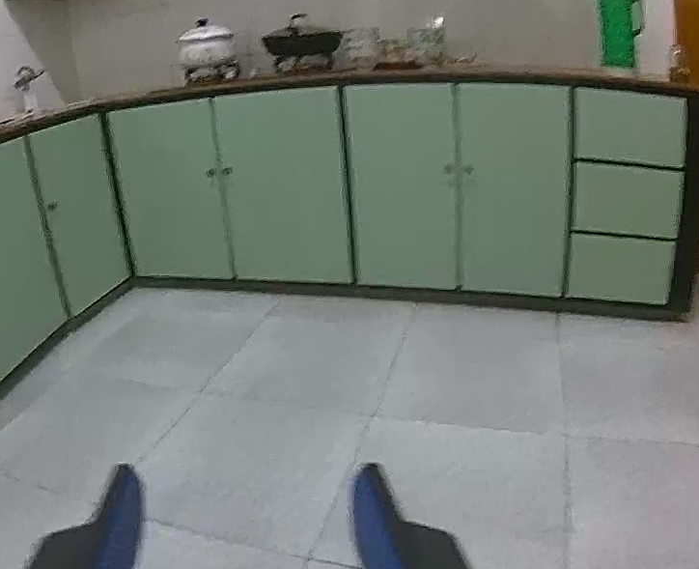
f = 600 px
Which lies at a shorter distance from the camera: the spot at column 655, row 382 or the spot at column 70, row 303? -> spot at column 655, row 382
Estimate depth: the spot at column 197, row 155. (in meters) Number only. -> 2.07
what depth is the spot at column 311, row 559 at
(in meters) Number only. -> 1.04
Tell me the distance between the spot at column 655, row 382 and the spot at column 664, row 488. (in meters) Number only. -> 0.45
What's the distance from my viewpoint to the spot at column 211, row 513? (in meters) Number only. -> 1.16
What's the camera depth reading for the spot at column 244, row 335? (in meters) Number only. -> 1.92
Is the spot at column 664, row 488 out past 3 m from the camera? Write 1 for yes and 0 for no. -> 0
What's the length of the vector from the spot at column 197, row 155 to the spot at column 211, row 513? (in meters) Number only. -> 1.35
